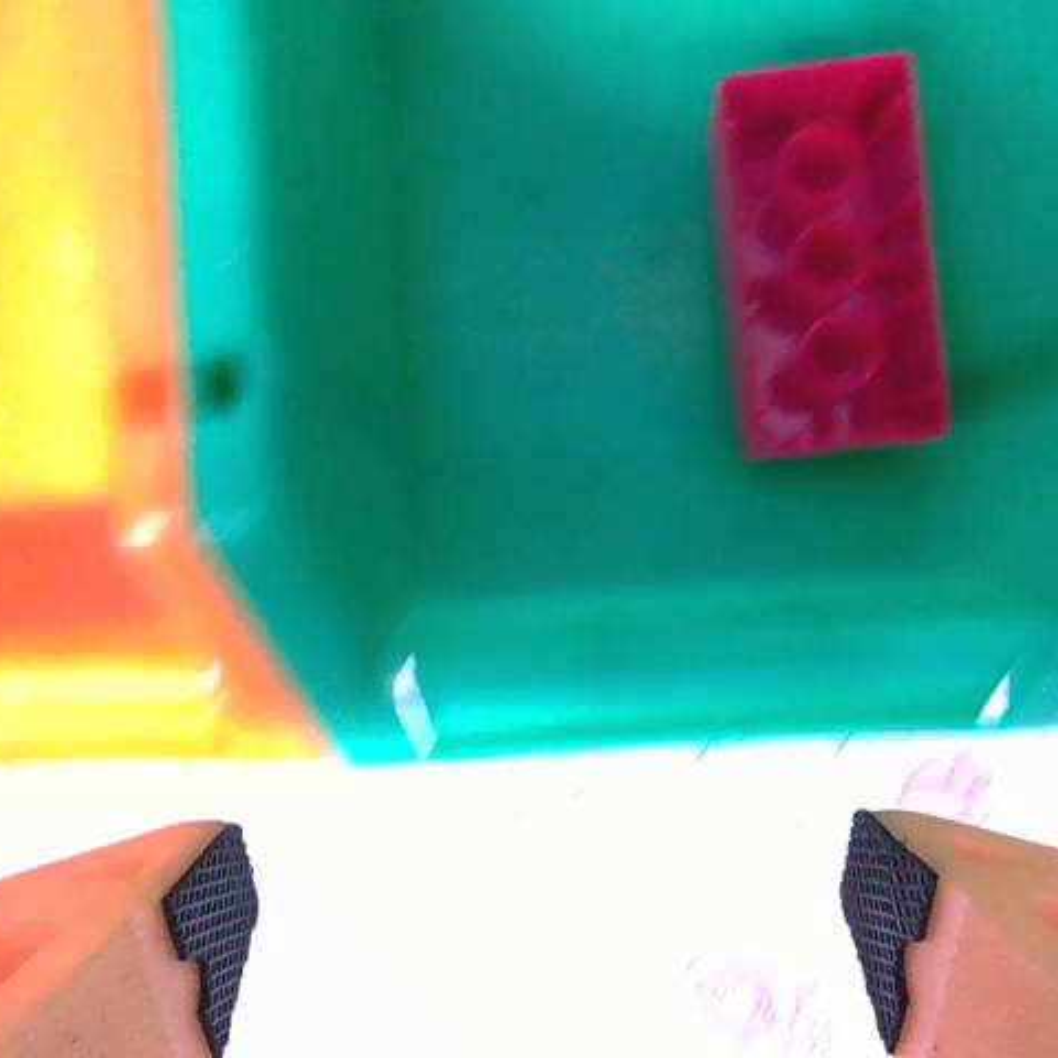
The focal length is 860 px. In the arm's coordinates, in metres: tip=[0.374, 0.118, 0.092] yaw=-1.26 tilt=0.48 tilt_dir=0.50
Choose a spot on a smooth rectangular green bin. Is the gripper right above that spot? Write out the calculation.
Smooth rectangular green bin: pixel (488, 463)
Going straight down, the gripper lands at: (571, 762)
Gap right in the image ≈ -0.017 m
Gap up in the image ≈ 0.051 m
Image right, in the arm's axes = (cos(yaw), sin(yaw)) = (cos(-1.26), sin(-1.26)) = (0.306, -0.952)
Image up, in the arm's axes = (-sin(yaw), cos(yaw)) = (0.952, 0.306)
Move = gap right × image right + gap up × image up = -0.017 × (0.306, -0.952) + 0.051 × (0.952, 0.306) = (0.043, 0.032) m
New position = tip + move = (0.374, 0.118) + (0.043, 0.032) = (0.417, 0.150) m
Distance to move = √(0.043² + 0.032²) = 0.054 m
Lined up (within 0.02 m)? 0.054 ≥ 0.02, so no
